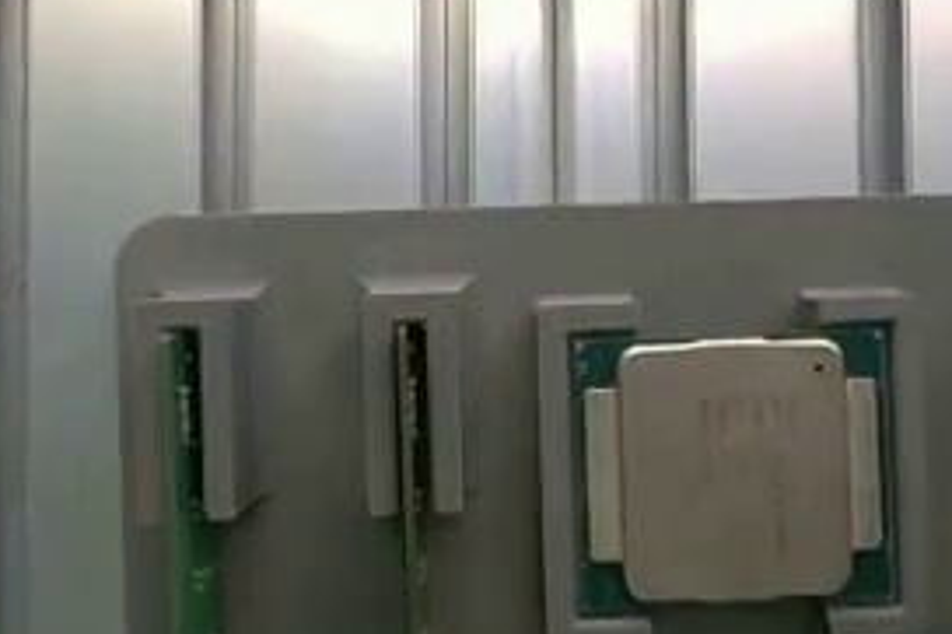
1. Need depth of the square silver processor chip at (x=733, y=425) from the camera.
22.9 centimeters
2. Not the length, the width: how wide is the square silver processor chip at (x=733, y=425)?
3.8 centimeters
